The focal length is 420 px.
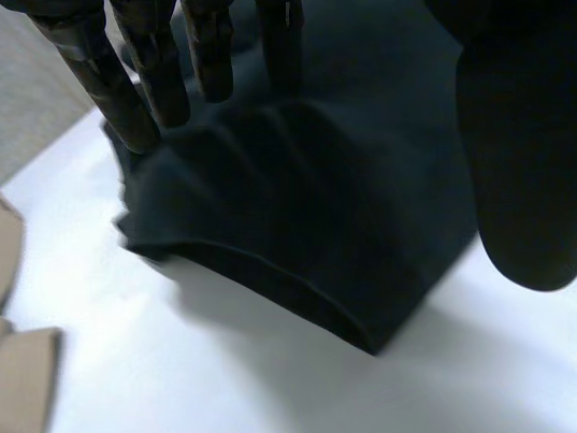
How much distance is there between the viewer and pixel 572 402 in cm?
14.8

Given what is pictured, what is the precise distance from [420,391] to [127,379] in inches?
5.97

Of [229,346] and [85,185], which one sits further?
[85,185]

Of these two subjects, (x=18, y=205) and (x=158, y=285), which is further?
(x=18, y=205)

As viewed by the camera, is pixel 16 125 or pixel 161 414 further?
pixel 16 125

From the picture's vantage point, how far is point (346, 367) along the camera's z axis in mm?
183

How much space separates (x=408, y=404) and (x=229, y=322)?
10.0cm

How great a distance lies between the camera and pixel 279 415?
17.9cm

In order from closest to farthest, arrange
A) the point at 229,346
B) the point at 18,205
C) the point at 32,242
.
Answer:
the point at 229,346
the point at 32,242
the point at 18,205

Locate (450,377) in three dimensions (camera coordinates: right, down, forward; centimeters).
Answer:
(6.5, 6.5, 16.6)

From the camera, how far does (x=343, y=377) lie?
0.180 meters

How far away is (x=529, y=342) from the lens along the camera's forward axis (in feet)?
0.544

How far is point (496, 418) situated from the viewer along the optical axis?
15.2cm

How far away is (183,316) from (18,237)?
28.7 centimetres

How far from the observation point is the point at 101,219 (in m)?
0.376

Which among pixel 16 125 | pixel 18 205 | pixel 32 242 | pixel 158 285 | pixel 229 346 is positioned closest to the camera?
pixel 229 346

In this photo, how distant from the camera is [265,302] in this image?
0.222 m

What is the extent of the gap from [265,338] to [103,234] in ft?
0.691

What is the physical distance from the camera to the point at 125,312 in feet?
0.867

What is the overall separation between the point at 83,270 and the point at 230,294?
15.7cm

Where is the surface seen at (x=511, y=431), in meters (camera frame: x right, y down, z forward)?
(0.081, 0.078, 0.148)

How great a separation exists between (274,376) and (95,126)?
1.746ft

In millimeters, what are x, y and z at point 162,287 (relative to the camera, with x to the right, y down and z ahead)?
(-79, 45, 264)
